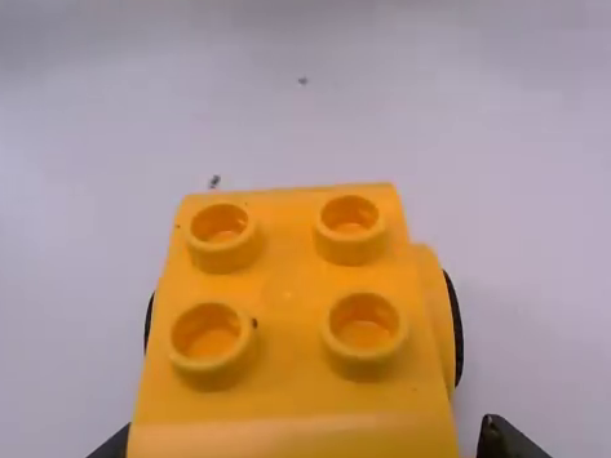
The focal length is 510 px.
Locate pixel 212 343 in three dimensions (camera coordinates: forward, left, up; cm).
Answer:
(6.0, 1.1, -1.4)

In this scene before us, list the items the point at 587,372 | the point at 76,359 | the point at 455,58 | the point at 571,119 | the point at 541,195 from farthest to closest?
1. the point at 455,58
2. the point at 571,119
3. the point at 541,195
4. the point at 76,359
5. the point at 587,372

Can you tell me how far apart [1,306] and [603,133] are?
200 millimetres

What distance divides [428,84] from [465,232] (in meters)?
0.084

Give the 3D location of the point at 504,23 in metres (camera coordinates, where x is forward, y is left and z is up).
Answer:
(0.236, -0.092, 0.094)

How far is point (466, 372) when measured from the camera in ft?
0.379

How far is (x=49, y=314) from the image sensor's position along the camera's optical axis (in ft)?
0.474

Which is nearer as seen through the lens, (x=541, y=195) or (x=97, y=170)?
(x=541, y=195)

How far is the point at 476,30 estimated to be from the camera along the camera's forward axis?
23.5 cm

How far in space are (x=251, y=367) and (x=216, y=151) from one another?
143 mm

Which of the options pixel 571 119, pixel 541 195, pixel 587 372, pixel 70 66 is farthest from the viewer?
pixel 70 66

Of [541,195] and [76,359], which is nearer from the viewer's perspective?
[76,359]

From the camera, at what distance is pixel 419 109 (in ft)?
0.640

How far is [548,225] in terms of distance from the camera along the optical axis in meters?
0.145

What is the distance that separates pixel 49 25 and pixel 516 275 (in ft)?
0.963

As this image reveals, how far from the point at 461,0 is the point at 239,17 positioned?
4.51 inches

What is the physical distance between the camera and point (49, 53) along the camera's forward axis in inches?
10.75

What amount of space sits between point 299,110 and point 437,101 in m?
0.054

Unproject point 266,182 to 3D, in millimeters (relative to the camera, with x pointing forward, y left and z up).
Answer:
(174, 13, 16)

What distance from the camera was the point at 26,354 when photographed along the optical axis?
0.444 feet

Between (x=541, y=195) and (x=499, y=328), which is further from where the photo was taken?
(x=541, y=195)

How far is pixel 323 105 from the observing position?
0.672 feet

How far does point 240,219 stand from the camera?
7.5cm
